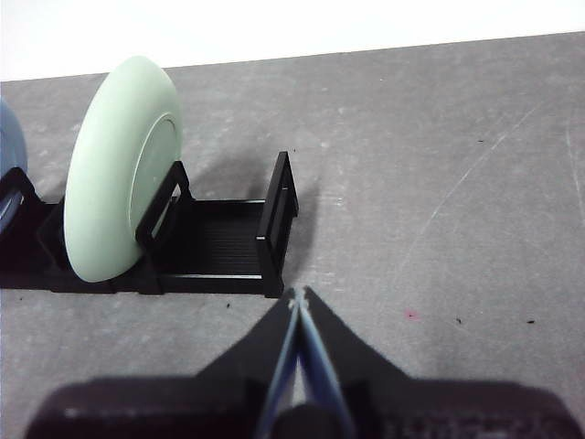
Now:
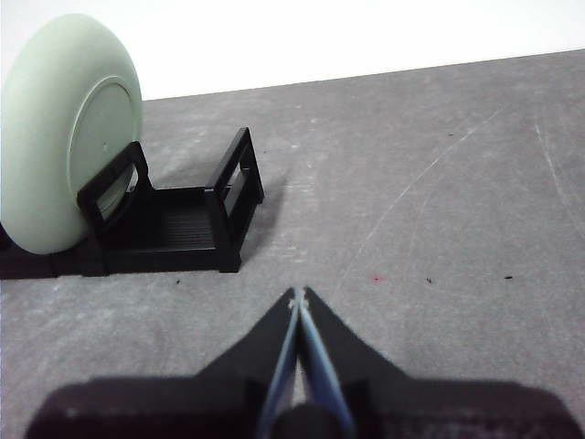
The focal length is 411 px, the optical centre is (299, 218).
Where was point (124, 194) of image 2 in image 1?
[169, 210]
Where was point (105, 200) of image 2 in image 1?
[156, 226]
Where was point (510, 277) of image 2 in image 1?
[532, 322]
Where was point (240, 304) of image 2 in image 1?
hidden
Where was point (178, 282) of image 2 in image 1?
[228, 305]
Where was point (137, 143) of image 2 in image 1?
[180, 162]
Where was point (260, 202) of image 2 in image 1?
[296, 216]
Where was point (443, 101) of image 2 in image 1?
[474, 94]
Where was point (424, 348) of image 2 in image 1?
hidden
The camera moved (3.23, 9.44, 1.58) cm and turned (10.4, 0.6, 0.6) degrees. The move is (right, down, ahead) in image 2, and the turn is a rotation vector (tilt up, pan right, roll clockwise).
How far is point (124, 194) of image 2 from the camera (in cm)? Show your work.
Same point in image 1: (169, 210)
Lens distortion: small
Without the rotation = (169, 210) rotated by (-10.4, -0.6, -0.6) degrees = (163, 287)
Disparity in y = 287 - 194 = 93 px
Pixels from centre = 287 - 218 = 69 px
Depth = (focal length * move down - pixels from centre * move ahead) / disparity = (411 * 9.44 - 69 * 1.58) / 93 = (3879.84 - 109.02) / 93 = 3770.82 / 93 = 40.5 cm
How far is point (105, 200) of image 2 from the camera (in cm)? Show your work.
Same point in image 1: (156, 226)
Lens distortion: small
Without the rotation = (156, 226) rotated by (-10.4, -0.6, -0.6) degrees = (149, 303)
Disparity in y = 303 - 200 = 103 px
Pixels from centre = 303 - 218 = 85 px
Depth = (focal length * move down - pixels from centre * move ahead) / disparity = (411 * 9.44 - 85 * 1.58) / 103 = (3879.84 - 134.3) / 103 = 3745.54 / 103 = 36.4 cm
